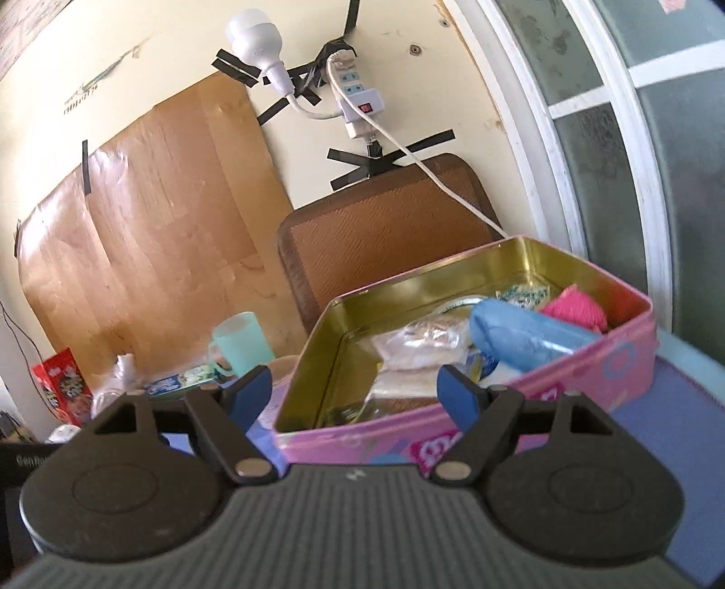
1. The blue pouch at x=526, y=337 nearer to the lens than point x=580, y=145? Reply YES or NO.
YES.
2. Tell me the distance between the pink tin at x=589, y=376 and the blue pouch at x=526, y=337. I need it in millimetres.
69 millimetres.
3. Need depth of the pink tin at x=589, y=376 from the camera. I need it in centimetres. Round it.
17 centimetres.
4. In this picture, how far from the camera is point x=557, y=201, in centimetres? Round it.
49 centimetres.
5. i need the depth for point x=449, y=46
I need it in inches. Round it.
18 inches.
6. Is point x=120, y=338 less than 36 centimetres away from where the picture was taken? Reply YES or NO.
NO.
